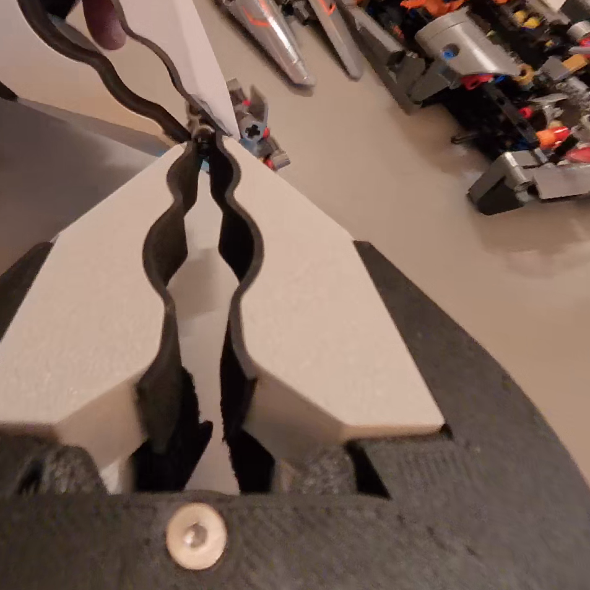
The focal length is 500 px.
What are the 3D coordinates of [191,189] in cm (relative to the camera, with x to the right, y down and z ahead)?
(-2.6, -2.7, 12.0)

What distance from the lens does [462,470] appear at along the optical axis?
0.069 metres

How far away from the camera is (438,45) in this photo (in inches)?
9.43

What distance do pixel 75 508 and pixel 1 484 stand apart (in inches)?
0.46

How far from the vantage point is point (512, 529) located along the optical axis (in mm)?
66

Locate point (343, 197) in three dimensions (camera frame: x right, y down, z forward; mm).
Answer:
(21, -49, 243)

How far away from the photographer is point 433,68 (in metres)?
0.246

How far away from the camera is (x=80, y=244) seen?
0.087 meters

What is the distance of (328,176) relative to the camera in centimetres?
24.5

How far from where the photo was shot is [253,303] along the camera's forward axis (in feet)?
0.272

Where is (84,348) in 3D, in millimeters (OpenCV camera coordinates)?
(-31, 7, 72)

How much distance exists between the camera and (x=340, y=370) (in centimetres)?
7.6

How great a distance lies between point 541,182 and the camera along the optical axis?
0.233 metres
